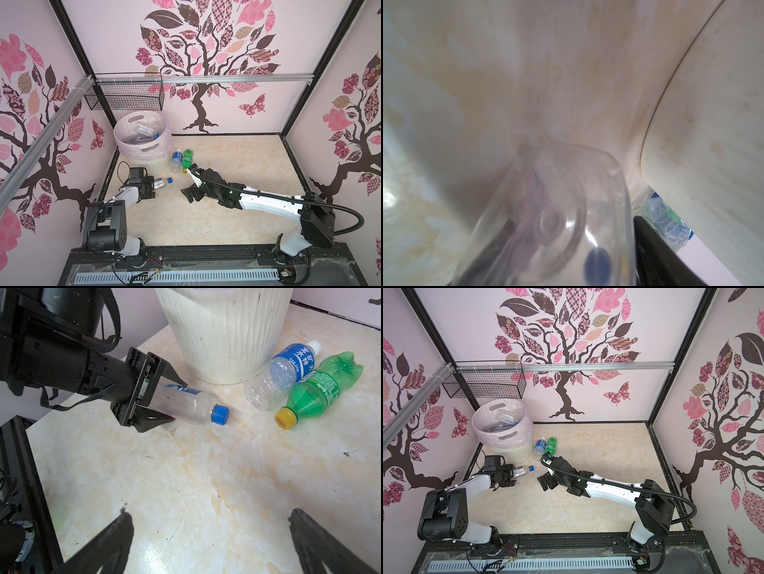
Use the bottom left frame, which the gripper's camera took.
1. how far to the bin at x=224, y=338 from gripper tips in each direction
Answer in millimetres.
Right by 24 mm, up by 87 mm, forward by 224 mm.
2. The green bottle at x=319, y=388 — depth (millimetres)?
Approx. 243 mm.
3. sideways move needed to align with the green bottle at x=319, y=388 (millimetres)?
Right by 165 mm.
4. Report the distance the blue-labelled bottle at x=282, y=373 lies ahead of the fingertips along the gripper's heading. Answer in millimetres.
Approx. 212 mm.
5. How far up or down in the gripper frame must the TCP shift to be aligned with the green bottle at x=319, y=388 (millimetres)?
Up by 25 mm.
